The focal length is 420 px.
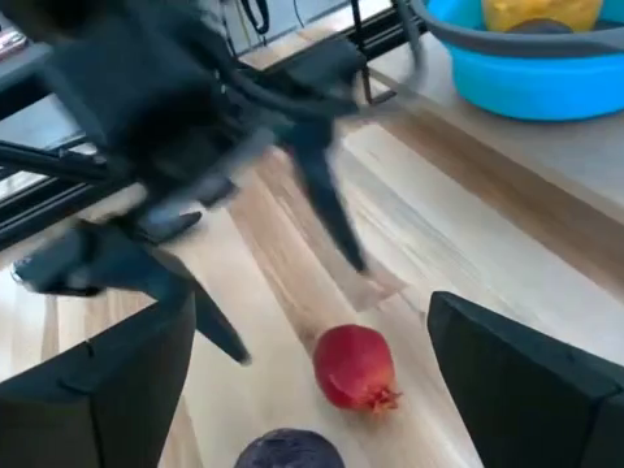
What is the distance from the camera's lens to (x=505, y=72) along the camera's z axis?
0.909 ft

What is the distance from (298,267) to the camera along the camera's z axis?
0.330 meters

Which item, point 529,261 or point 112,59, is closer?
point 112,59

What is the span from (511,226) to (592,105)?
0.291 feet

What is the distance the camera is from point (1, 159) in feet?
1.250

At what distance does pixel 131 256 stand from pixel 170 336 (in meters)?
0.105

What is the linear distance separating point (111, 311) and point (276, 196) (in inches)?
6.90

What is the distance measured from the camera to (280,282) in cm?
32.3

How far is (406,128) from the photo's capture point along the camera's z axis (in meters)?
0.416

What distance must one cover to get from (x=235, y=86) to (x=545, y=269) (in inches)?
8.89

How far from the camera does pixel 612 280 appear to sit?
0.270 m

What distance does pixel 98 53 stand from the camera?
138 millimetres

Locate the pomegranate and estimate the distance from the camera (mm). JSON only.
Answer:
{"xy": [355, 367], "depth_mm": 223}

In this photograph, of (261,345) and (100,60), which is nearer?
(100,60)

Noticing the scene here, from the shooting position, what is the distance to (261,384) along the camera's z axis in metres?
0.271

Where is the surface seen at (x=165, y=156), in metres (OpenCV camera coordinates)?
(-0.066, -0.035, 0.184)

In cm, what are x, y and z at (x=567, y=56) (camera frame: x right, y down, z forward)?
(13.5, -9.5, 23.7)

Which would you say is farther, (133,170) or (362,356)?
(362,356)
